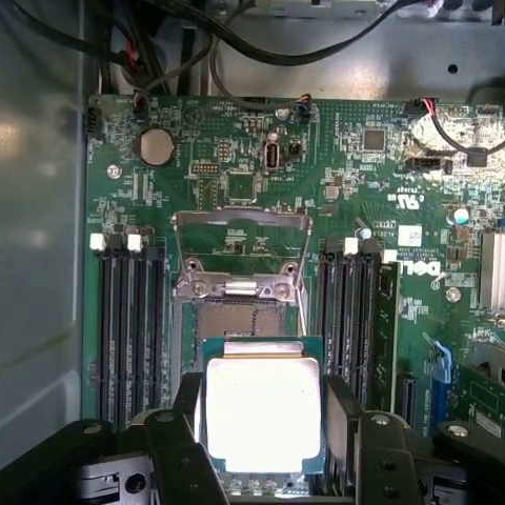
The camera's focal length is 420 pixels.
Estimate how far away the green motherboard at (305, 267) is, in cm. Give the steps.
Actual size ≈ 22.7 cm
Edges: (85, 259), (481, 275)
Apparent size = √((481 − 85)² + (275 − 259)²) = 396 px
Distance from the camera = focal length × actual size / apparent size = 420 × 22.7 / 396 = 24.1 cm
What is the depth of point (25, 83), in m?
0.175
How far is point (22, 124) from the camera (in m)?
0.173
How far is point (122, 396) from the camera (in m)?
0.239
